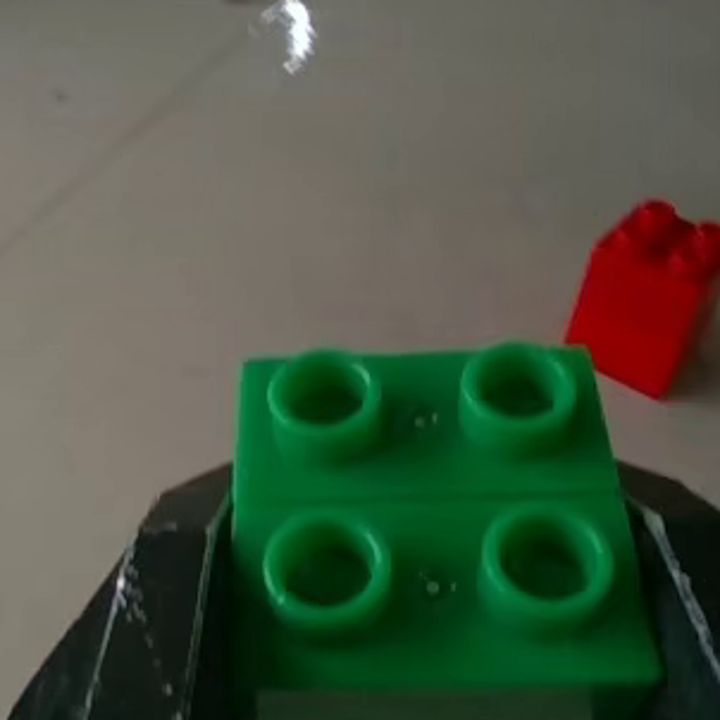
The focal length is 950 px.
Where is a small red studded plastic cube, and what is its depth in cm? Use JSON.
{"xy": [661, 265], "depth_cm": 23.4}
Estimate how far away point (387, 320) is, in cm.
27.2
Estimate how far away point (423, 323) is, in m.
0.27
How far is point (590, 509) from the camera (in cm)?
7.7
